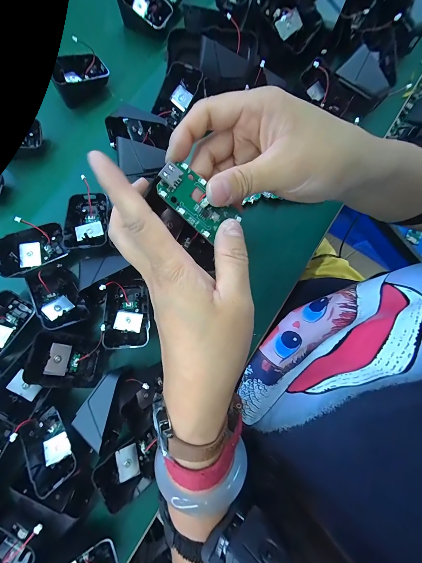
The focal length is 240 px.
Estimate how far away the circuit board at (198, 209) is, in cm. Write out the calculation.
Endpoints: (173, 163), (239, 222)
True span ≈ 5.8 cm
Apparent span = √((239 − 173)² + (222 − 163)²) = 89 px
Depth = focal length × true span / apparent span = 240 × 5.8 / 89 = 15.6 cm
